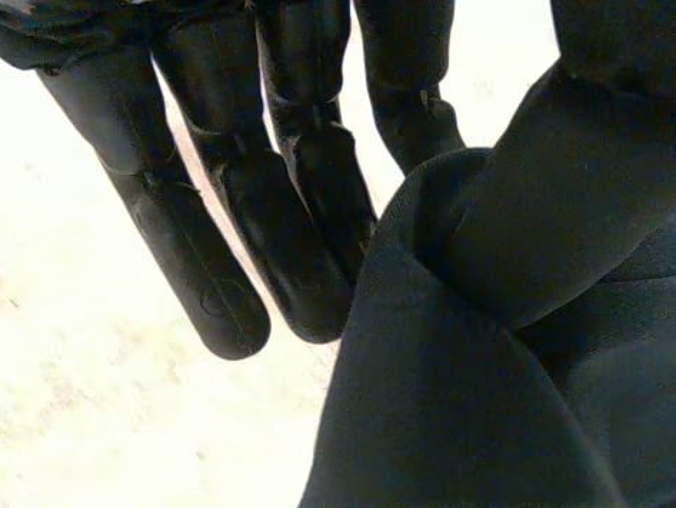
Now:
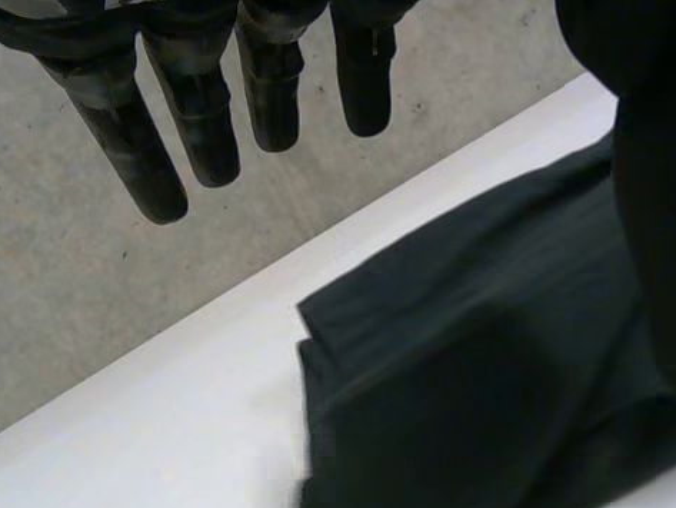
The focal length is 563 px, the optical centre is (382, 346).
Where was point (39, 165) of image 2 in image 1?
[120, 391]
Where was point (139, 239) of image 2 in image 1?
[211, 439]
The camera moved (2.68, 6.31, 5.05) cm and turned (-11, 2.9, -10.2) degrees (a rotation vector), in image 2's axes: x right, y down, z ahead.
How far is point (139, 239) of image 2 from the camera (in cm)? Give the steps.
Same point in image 1: (211, 439)
Lens distortion: small
Without the rotation = (211, 439) rotated by (11, -2.9, 10.2) degrees = (177, 297)
Shift in y = 297 − 239 = 58 px
Pixels from centre = 297 − 346 = -49 px
Depth = (focal length × move down − pixels from centre × move ahead) / shift = (563 × 6.31 − (-49) × 5.05) / 58 = (3552.53 − (-247.45)) / 58 = 3799.98 / 58 = 65.5 cm
